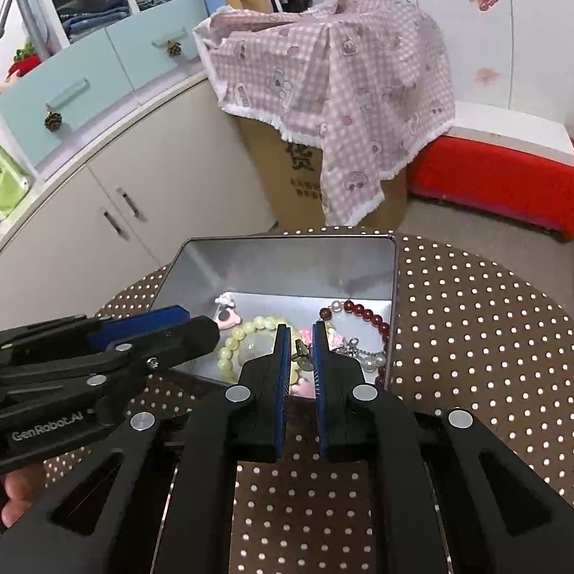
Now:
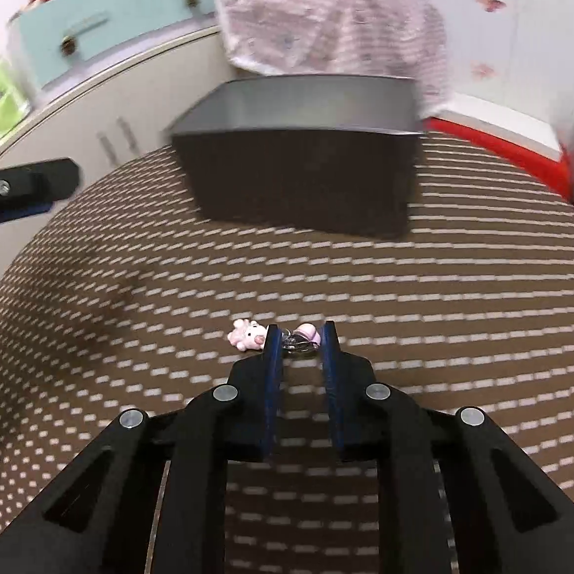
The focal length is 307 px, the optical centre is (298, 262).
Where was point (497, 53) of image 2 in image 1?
[498, 55]
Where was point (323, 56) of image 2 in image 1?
[316, 98]
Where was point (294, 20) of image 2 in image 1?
[280, 61]
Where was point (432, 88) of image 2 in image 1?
[437, 104]
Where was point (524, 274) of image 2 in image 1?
hidden
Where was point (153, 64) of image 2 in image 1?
[144, 126]
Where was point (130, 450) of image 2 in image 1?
on the gripper
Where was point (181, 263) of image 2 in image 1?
hidden
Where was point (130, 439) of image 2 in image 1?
on the gripper
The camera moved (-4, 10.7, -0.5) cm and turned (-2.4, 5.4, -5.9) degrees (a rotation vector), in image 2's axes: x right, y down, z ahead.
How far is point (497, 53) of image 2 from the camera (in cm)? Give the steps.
Same point in image 1: (498, 55)
Lens distortion: too large to triangulate
Depth by eye ≈ 87.5 cm
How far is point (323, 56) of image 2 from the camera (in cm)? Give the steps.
Same point in image 1: (316, 98)
Lens distortion: too large to triangulate
Depth by eye ≈ 64.8 cm
